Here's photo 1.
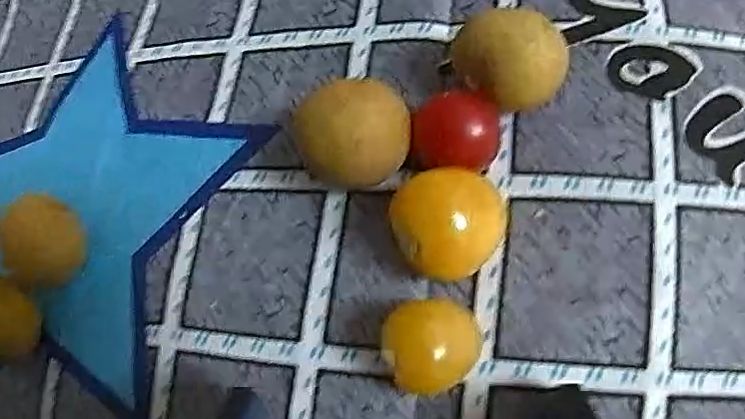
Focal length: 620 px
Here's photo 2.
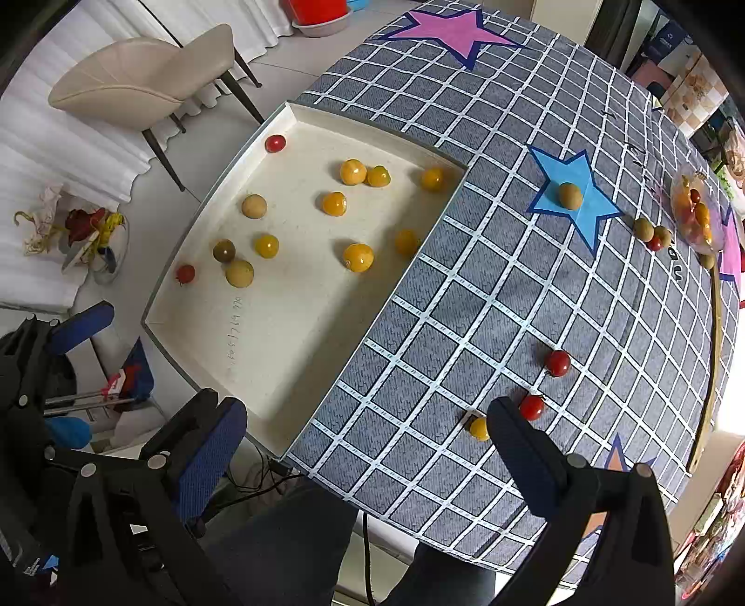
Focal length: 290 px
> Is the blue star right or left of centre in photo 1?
left
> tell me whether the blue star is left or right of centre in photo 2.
right
